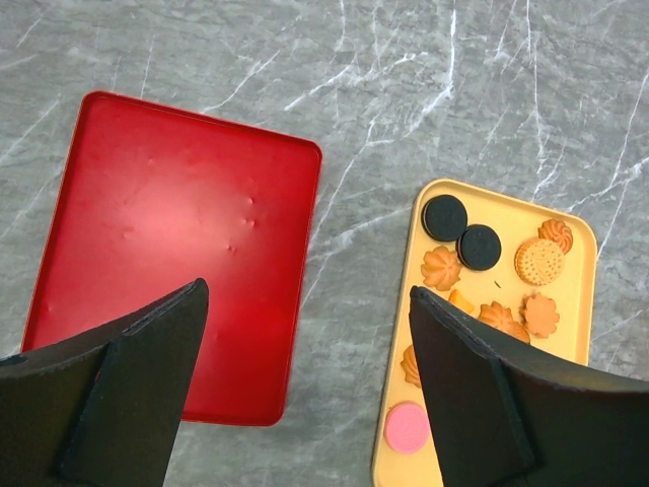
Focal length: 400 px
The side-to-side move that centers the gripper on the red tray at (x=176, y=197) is 11.9 cm left.
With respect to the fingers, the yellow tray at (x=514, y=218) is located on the right.
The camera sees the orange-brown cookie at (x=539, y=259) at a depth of 40.0 cm.
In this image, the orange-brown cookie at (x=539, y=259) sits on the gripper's right.
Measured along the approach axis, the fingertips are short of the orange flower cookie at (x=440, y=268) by 14.3 cm.
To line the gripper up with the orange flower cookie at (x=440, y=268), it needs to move 11.5 cm right.
